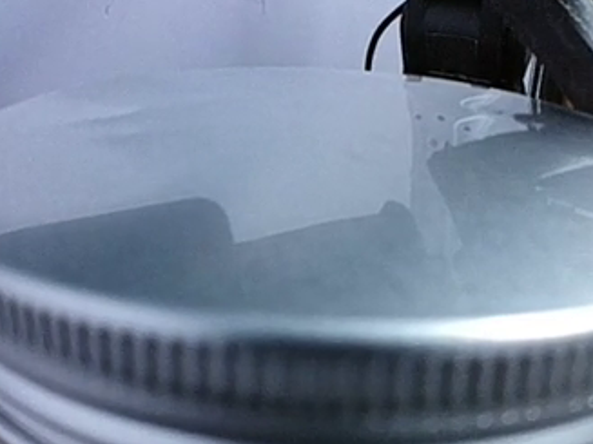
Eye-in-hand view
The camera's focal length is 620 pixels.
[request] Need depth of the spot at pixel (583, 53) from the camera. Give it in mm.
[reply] I'd estimate 90 millimeters.
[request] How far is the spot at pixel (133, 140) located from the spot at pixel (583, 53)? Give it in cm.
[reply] Around 7.0 centimeters, point to point.
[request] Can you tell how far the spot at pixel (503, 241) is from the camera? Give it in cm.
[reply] 4.3 centimeters.
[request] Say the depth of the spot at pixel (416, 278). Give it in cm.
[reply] The depth is 3.8 centimeters.
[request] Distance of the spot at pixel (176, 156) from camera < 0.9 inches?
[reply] no
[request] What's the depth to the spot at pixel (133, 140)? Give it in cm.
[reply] 6.2 centimeters or so.
